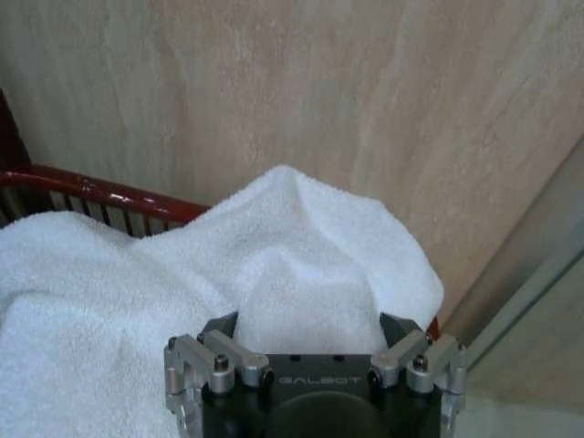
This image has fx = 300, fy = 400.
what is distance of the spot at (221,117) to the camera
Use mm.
roughly 252 mm
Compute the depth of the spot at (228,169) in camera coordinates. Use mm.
roughly 280 mm
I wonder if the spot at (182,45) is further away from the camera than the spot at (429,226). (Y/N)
N
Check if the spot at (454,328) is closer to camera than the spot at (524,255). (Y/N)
N
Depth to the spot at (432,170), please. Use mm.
roughly 252 mm
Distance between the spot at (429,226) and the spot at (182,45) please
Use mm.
roughly 248 mm
